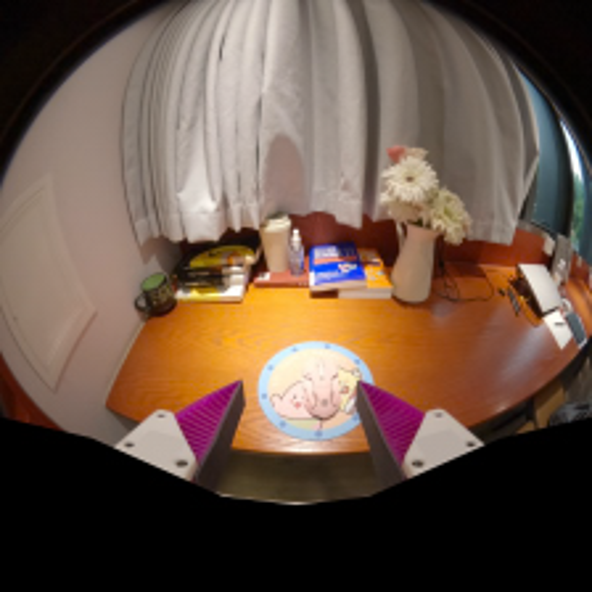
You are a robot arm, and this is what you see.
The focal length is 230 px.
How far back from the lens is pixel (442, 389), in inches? Roughly 14.5 inches from the viewpoint.
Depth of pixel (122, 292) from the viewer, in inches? About 18.8 inches from the camera.
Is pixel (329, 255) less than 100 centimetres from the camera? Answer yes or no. yes
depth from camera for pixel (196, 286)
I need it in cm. About 63.8 centimetres.
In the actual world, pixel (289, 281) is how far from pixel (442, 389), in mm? approx 476 millimetres
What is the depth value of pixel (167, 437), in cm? I'd estimate 7.4 centimetres.
